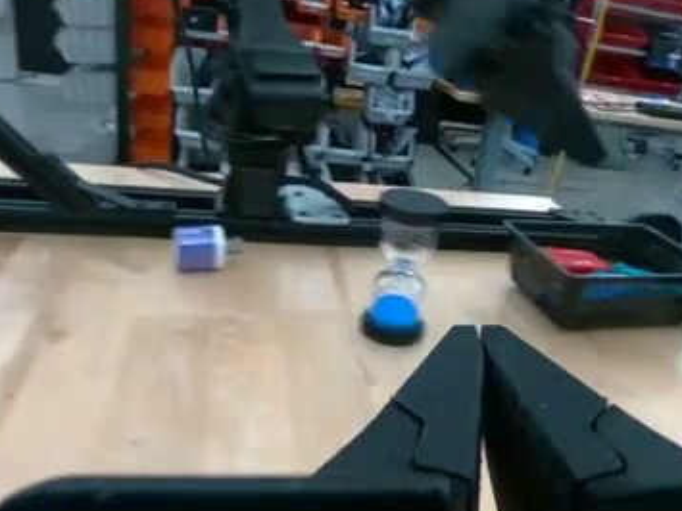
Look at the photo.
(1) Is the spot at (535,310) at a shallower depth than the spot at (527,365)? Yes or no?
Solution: no
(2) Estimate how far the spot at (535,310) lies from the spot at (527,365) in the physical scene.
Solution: ~42.8 cm
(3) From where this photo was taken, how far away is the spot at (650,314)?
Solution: ~47.8 cm
